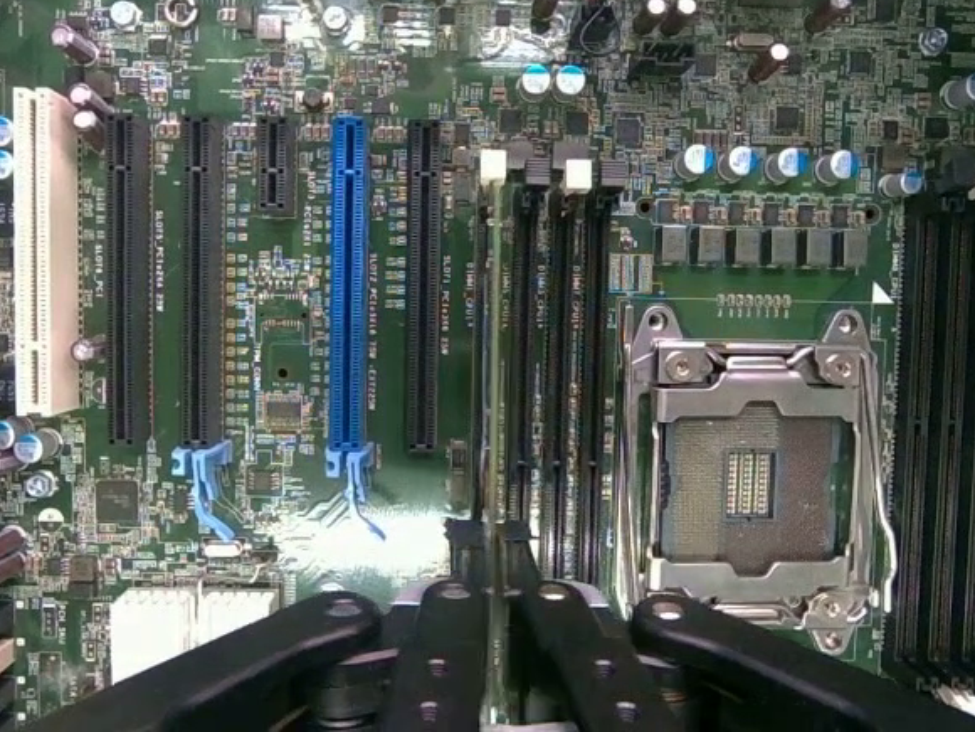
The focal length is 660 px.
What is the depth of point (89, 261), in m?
0.186
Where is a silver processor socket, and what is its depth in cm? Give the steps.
Pixel: (750, 463)
Edges: (617, 475), (881, 483)
Span in pixels = sqrt((881 - 617)^2 + (483 - 475)^2) = 264 px
True span ≈ 7.7 cm
Distance = focal length * true span / span in pixels = 660 * 7.7 / 264 = 19.2 cm
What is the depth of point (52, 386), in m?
0.175
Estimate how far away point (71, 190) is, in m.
0.181
